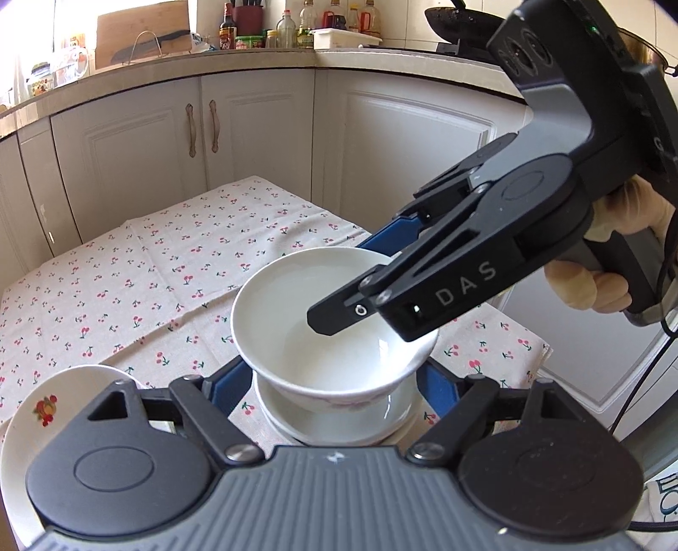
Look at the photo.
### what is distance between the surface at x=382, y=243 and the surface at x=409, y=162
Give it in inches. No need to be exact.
25 in

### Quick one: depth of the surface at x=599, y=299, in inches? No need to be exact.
4 in

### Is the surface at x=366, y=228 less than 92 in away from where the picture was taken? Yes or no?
Yes

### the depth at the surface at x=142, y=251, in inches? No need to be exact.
16 in

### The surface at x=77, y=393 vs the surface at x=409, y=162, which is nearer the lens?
The surface at x=77, y=393

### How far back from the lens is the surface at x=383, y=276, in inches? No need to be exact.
4 in

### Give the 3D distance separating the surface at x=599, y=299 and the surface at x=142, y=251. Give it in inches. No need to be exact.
20 in

